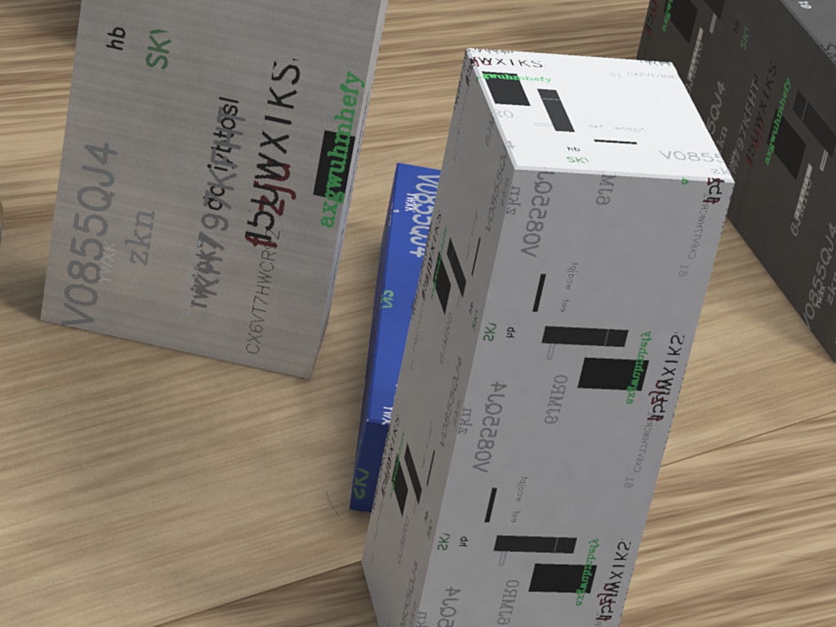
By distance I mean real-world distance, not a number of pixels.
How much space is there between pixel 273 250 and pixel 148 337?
59 millimetres

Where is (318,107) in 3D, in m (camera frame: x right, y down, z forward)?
(-0.033, -0.069, 1.030)

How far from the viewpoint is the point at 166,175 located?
1.051 m

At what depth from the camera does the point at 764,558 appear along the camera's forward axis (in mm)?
1043

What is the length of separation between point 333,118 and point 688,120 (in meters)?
0.180

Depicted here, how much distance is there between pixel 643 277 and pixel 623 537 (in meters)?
0.093

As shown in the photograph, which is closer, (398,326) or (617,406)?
(617,406)

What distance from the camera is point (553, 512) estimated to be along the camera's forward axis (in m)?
0.913

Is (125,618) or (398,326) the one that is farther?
(398,326)

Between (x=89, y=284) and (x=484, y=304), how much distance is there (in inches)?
9.75

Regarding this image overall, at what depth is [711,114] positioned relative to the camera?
1250mm

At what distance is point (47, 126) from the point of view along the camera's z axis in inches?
47.61

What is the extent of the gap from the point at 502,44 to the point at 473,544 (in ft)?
1.530

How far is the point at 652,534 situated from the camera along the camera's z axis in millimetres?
1043

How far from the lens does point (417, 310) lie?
3.093 ft

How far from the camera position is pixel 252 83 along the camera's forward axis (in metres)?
1.028

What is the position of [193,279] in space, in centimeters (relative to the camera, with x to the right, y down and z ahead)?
(-7.8, -1.2, 107.0)

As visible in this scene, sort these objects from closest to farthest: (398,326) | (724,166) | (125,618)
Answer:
(724,166), (125,618), (398,326)

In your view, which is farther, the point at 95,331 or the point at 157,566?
the point at 95,331

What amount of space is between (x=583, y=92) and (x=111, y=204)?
0.230 meters

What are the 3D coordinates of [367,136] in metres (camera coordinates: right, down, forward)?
(-0.020, -0.072, 1.248)

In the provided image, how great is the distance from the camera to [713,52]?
4.093ft

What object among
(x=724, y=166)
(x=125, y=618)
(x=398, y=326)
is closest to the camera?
(x=724, y=166)
